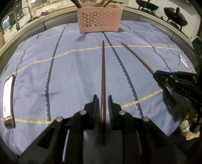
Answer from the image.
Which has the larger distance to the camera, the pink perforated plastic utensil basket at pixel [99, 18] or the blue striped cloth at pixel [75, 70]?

the pink perforated plastic utensil basket

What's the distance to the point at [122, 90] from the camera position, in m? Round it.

0.14 m

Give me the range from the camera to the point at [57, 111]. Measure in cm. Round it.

11 cm

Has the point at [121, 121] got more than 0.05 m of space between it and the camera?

yep

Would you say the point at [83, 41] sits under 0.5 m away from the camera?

yep

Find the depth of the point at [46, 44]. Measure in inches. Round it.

8 in

